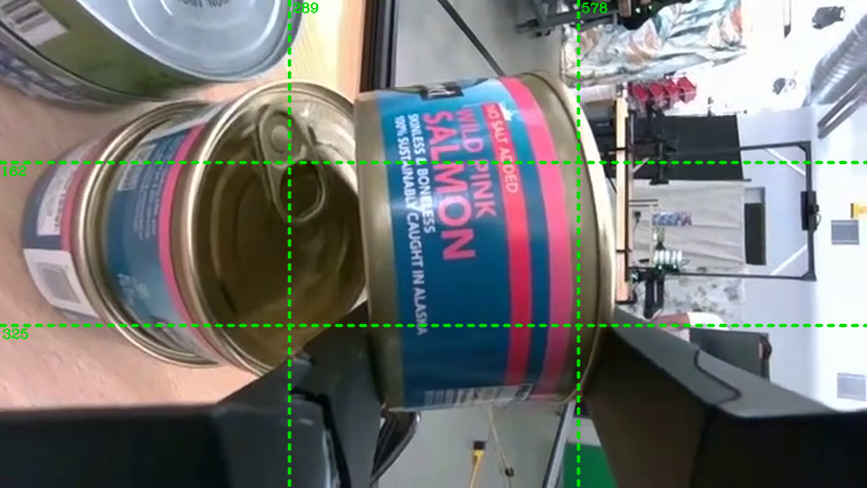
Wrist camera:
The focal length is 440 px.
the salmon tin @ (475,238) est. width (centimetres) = 4.5
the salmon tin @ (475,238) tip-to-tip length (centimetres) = 6.9
